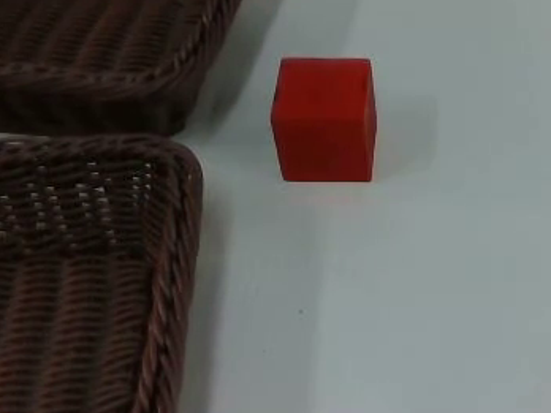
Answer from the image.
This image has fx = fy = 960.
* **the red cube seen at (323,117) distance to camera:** 49.6 cm.
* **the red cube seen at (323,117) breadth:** 5.6 cm.
